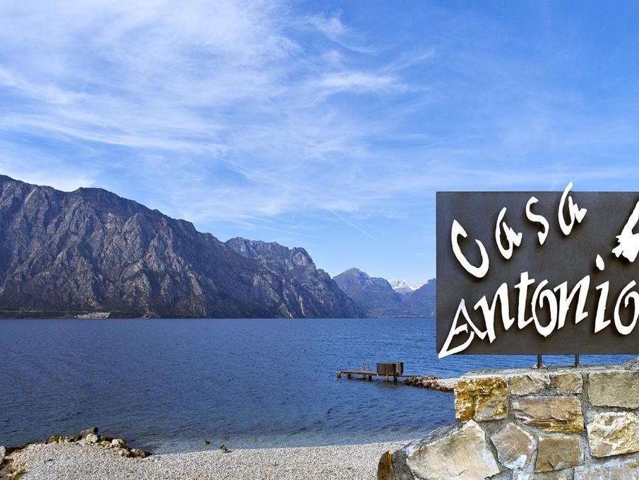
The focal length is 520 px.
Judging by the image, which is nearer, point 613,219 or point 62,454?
point 613,219

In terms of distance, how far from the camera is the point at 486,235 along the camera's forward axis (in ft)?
16.0

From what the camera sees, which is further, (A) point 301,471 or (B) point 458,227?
(A) point 301,471

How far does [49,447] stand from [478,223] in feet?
78.9

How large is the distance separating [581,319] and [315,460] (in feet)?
56.7

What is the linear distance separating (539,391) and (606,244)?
1544mm

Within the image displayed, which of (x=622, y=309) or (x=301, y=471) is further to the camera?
(x=301, y=471)

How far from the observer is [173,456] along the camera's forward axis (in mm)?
21718

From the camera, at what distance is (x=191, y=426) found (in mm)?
28969

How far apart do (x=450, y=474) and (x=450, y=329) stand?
49.2 inches

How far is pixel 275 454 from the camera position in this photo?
2159cm

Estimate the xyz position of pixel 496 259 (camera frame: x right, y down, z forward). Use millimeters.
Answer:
(1663, 179, 4840)

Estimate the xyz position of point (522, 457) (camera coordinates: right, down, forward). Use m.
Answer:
(1.75, 1.87, 4.45)

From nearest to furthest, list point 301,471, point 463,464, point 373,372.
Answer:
point 463,464
point 301,471
point 373,372

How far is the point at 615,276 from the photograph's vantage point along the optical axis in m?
4.82

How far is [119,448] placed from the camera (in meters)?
22.5

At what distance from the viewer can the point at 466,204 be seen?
4.89 metres

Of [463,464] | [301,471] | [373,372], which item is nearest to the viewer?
[463,464]

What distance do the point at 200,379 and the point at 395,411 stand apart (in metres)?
23.4

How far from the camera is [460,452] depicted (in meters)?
4.48

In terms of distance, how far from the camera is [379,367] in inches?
1863

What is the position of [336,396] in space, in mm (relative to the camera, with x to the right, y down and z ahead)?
(1267, 11622, 38604)

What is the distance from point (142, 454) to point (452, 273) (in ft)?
68.3
